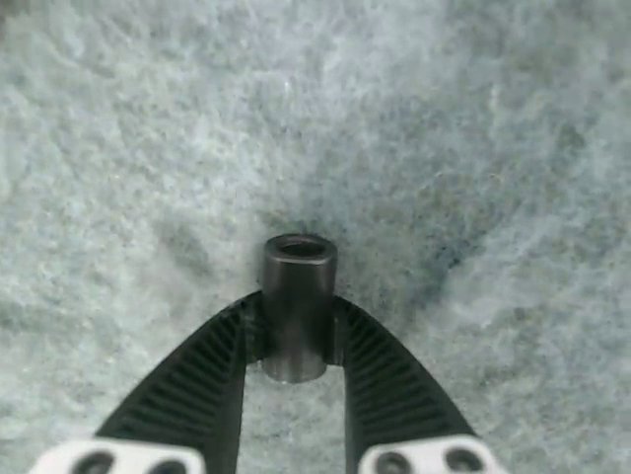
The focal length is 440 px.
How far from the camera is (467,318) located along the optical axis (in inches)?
4.83

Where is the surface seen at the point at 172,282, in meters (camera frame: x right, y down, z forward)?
(-0.041, 0.012, 0.120)

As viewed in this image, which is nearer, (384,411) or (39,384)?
(384,411)

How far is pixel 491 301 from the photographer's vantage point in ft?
0.396

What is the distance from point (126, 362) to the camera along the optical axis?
0.128 metres

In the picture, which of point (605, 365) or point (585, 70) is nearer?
point (585, 70)

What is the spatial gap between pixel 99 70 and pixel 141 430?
78mm

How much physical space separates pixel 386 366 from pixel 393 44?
71 mm

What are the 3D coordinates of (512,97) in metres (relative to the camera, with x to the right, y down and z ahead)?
(0.043, -0.032, 0.103)

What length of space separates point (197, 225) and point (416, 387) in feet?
0.217

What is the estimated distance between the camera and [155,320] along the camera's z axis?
0.124 m

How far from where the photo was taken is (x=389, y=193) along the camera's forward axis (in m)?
0.112

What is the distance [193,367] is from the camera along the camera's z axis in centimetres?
9.4

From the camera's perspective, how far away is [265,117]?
0.347ft

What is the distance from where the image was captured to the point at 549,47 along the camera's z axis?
0.326 feet

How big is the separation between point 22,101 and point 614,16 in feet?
0.446

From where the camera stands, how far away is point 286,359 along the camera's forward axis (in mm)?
111

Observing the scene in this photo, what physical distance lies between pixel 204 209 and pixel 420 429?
7.2 centimetres

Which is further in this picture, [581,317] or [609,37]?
[581,317]

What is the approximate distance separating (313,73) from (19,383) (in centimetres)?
12.1

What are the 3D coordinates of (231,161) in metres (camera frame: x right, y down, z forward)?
(-0.023, -0.019, 0.109)
